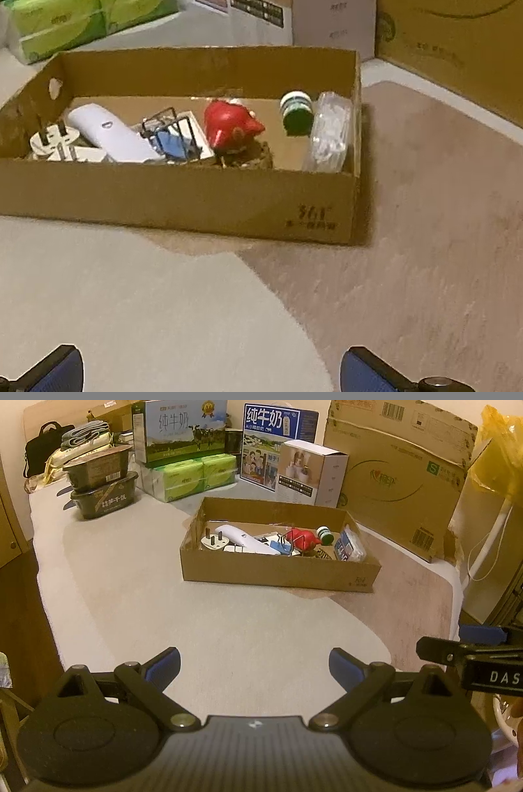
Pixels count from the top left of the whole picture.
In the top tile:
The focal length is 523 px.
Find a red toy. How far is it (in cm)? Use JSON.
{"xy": [231, 125], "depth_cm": 45.2}
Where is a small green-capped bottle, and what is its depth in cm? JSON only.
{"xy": [296, 111], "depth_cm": 47.9}
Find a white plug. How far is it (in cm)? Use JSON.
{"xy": [54, 146], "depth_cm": 49.0}
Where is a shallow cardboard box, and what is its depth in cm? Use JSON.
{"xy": [158, 201], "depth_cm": 39.6}
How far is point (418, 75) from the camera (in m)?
0.570
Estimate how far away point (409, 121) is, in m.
0.500
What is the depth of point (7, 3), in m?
0.671
